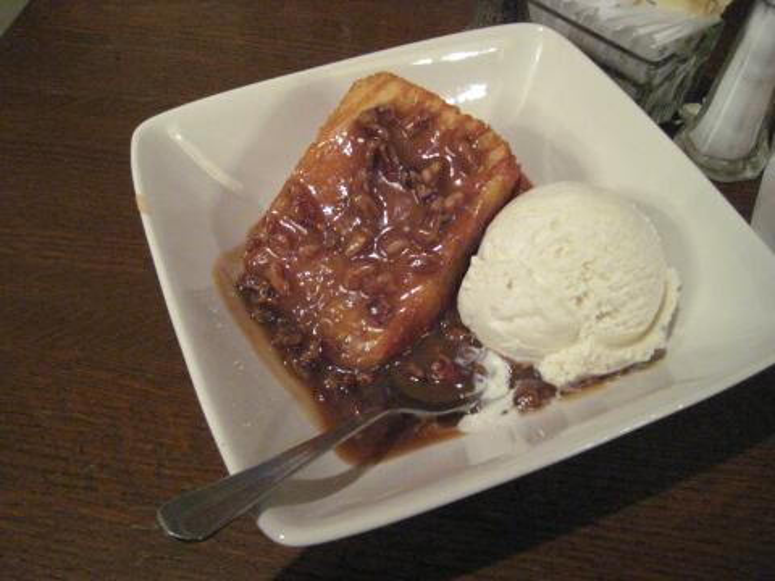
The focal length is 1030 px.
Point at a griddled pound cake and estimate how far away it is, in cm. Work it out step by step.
Location: (375, 225)
Edges: (288, 347), (456, 108)
Size in pixels = √((456 - 288)² + (347 - 108)²) = 292 px
True size ≈ 12.7 cm
Depth = focal length · true size / size in pixels = 1030 · 12.7 / 292 = 44.8 cm
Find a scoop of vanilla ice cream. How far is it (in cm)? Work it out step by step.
Location: (570, 284)
Edges: (467, 273), (677, 294)
Size in pixels = √((677 - 467)² + (294 - 273)²) = 211 px
True size ≈ 8.6 cm
Depth = focal length · true size / size in pixels = 1030 · 8.6 / 211 = 42.0 cm
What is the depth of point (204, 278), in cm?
43.7
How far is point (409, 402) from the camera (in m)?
0.410
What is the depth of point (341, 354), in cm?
43.2
